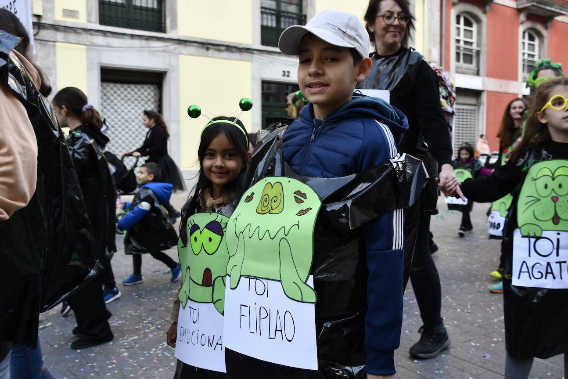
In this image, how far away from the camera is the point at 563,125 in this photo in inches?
99.8

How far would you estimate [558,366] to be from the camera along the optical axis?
326cm

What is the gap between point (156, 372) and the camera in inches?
130

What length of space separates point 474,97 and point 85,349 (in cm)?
2070

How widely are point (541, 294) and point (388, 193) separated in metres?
1.24

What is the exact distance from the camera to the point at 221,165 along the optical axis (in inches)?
93.4

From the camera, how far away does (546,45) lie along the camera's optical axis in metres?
24.0

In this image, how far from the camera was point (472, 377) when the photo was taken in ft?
10.3

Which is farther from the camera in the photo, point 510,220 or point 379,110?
point 510,220

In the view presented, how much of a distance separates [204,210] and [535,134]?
167 cm

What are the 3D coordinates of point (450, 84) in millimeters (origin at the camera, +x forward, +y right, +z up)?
(3683, 1146, 719)

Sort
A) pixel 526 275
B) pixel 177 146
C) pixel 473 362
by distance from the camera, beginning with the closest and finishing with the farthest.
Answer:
pixel 526 275
pixel 473 362
pixel 177 146

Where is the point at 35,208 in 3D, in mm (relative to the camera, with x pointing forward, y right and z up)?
(2022, -930, -72)

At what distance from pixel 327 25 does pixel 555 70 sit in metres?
3.75

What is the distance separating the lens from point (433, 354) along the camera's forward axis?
3.38 metres

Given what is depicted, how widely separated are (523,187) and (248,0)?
44.5 feet

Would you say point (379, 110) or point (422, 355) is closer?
point (379, 110)

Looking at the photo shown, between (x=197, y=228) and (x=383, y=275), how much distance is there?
910mm

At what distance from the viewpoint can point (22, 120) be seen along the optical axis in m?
1.83

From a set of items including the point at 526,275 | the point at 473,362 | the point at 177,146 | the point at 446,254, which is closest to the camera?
the point at 526,275

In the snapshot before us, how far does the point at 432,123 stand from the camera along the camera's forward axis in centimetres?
302

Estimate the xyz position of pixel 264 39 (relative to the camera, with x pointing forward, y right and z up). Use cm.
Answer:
(1560, -57, 434)

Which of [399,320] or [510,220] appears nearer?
[399,320]
